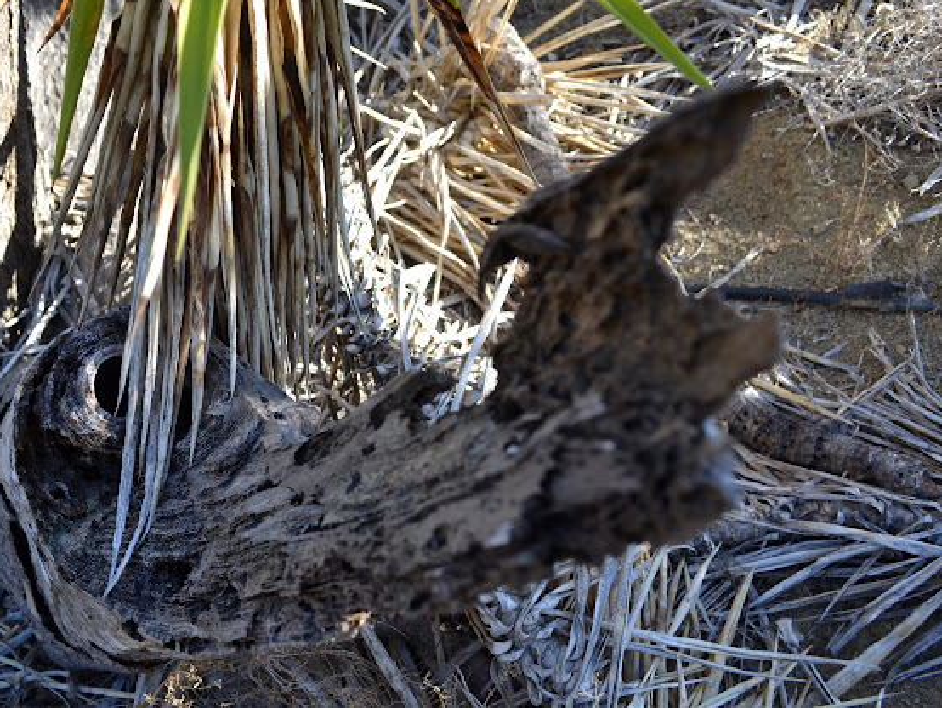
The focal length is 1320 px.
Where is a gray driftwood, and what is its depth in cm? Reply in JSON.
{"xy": [386, 465], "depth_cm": 111.9}
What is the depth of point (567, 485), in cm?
94.6
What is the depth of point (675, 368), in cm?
94.9
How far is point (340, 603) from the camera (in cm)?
111.0
